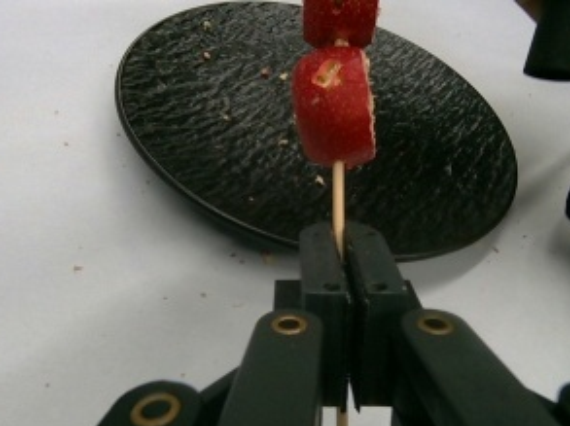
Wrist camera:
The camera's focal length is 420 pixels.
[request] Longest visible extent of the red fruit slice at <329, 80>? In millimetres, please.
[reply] 25
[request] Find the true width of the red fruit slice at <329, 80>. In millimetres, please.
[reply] 18
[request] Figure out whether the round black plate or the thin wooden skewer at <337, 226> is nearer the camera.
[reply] thin wooden skewer
